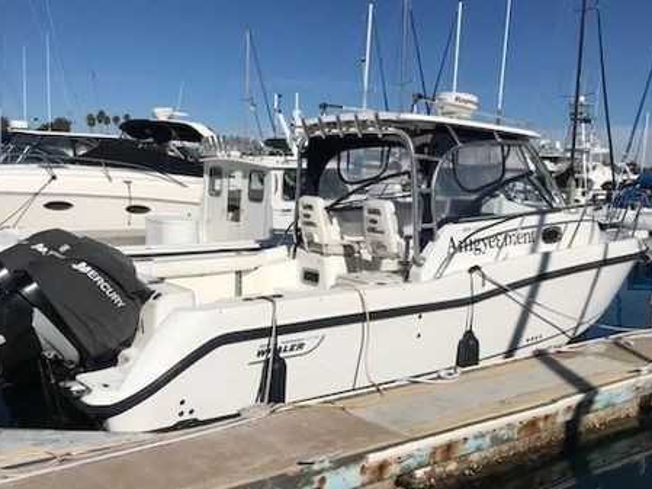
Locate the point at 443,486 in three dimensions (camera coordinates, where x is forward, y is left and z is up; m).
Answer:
(4.73, -0.72, -1.49)

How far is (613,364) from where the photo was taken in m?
6.36

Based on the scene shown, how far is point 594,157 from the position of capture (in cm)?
4077

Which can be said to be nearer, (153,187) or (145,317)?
(145,317)

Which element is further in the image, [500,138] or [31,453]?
[500,138]

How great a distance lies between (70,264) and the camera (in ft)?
15.5

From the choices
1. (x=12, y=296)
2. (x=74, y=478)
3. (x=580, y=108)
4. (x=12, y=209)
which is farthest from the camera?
(x=580, y=108)

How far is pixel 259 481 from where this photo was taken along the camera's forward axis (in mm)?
3730

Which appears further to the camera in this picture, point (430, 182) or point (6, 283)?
point (430, 182)

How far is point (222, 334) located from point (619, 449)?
3.19m

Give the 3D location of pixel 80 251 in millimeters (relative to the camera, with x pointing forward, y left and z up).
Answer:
(4893, 1574, -47)

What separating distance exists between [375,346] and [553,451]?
57.3 inches

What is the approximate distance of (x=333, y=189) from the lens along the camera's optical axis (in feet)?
25.3

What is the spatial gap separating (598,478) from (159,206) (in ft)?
32.3

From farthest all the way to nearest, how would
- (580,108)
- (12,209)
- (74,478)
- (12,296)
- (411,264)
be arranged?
(580,108), (12,209), (411,264), (12,296), (74,478)

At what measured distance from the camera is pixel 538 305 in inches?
267

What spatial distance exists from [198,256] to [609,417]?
3985mm

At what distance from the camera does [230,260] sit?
7006mm

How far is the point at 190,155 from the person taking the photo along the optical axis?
1523cm

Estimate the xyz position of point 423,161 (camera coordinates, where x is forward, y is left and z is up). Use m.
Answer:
(6.76, -0.86, 0.73)

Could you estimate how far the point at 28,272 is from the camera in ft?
15.2

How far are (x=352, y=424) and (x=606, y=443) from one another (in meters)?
2.33

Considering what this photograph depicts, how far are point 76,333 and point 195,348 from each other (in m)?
0.73
